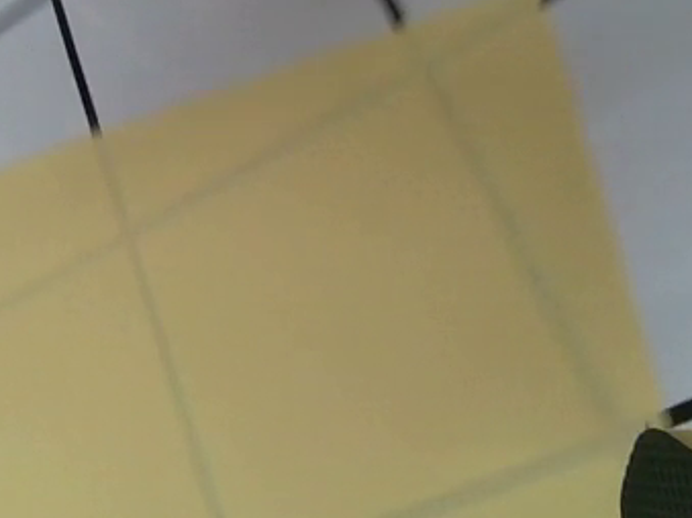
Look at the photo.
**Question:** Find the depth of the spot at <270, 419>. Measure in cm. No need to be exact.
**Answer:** 22

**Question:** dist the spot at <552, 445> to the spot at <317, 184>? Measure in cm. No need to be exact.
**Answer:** 9

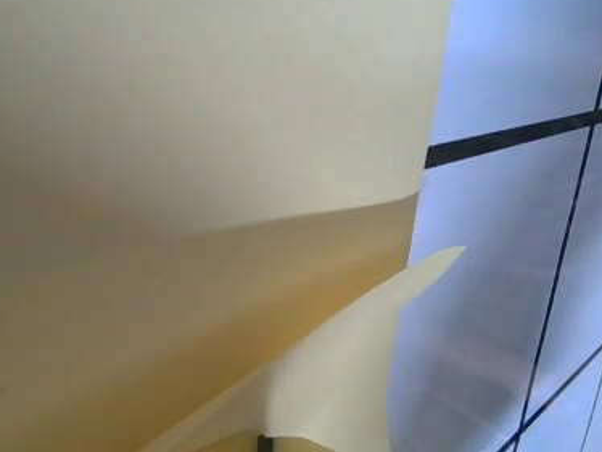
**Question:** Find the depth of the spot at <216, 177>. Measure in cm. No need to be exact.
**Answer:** 7

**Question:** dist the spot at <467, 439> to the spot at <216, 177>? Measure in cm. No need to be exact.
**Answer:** 13

